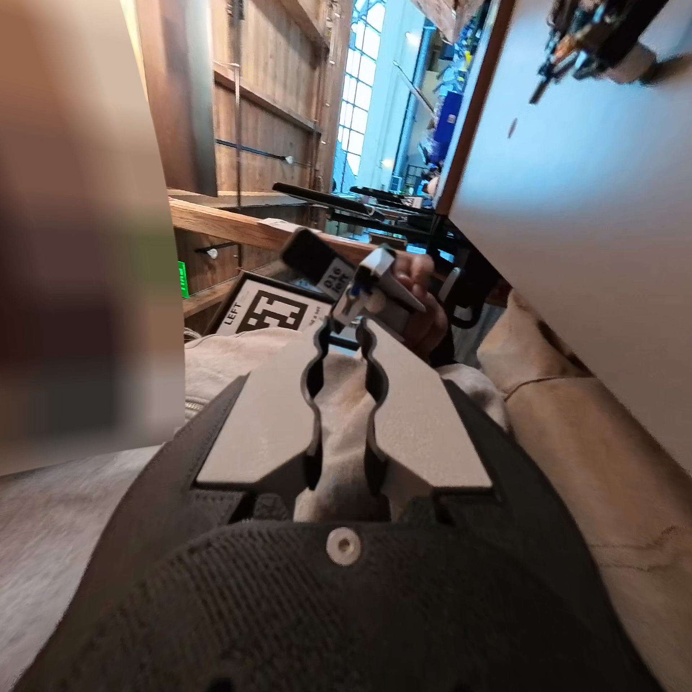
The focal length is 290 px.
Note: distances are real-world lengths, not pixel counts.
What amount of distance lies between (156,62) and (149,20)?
206 millimetres

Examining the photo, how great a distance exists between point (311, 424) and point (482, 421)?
4.6 cm

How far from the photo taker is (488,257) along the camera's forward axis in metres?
0.23

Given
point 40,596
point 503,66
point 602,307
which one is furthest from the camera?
point 503,66

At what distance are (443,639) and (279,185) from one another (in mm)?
975

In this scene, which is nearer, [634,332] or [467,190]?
[634,332]

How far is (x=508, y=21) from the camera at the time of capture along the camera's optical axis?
0.57 metres

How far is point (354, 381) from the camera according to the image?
0.25m

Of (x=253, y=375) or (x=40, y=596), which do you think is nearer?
(x=253, y=375)

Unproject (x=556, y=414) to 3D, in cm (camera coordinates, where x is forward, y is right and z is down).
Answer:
(14.5, 10.5, 3.4)

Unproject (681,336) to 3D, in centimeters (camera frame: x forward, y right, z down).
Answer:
(6.2, 7.1, -0.2)

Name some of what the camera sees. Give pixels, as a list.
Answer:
- white pin [374, 301]

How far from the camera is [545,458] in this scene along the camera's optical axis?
13.9 centimetres

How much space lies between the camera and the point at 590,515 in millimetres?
113

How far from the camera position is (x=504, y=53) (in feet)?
1.63

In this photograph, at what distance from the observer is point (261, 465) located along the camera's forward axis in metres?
0.07

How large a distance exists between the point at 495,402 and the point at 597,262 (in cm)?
8.1

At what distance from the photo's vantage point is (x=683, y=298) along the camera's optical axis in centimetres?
6.4
